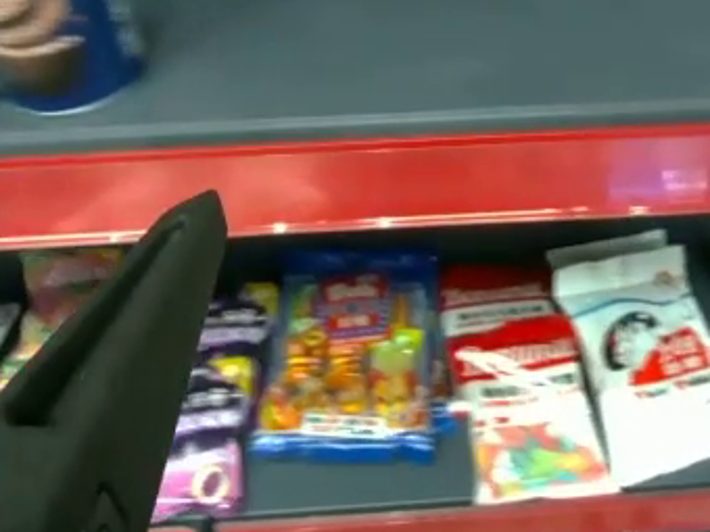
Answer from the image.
Q1. Which of the surface at column 475, row 80 and the surface at column 406, row 382 is at the greater distance from the camera?
A1. the surface at column 406, row 382

Q2. Which of the surface at column 642, row 76 and the surface at column 587, row 432 is at the greater distance from the camera?
A2. the surface at column 587, row 432

Q3. Which of the surface at column 280, row 397 and the surface at column 270, row 155 is at the greater distance from the camera?
A3. the surface at column 280, row 397

Q4. Report the depth value at the surface at column 579, row 407. A rough figure will do. Spell it out.
A4. six hundred six millimetres

Q5. Find the real distance, not the image one, between the surface at column 270, row 155 and the surface at column 579, row 407. A rough figure will do. Spell it out.
A5. four hundred twenty-eight millimetres

Q6. how far is it the surface at column 406, row 382 to the surface at column 475, row 80
A rough figure will do. Spell it out.
A6. three hundred eighty-two millimetres

Q7. What distance is there between the surface at column 587, row 432 and the surface at column 642, row 76? A rough figure will do. Spell it out.
A7. three hundred eighty-eight millimetres

